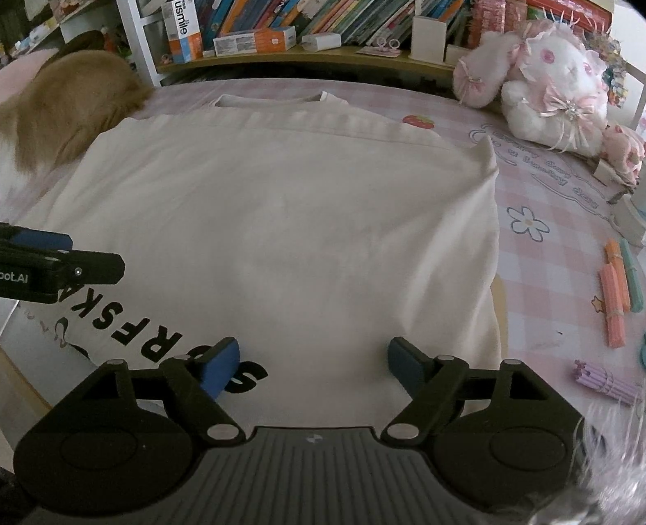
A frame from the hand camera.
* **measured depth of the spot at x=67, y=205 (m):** 0.261
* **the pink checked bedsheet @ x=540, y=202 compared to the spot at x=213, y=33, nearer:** pink checked bedsheet @ x=540, y=202
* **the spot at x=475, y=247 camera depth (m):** 0.193
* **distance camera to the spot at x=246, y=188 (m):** 0.249
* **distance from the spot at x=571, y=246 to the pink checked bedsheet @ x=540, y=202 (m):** 0.055
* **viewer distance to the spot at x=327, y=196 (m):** 0.235
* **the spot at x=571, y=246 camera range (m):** 0.203
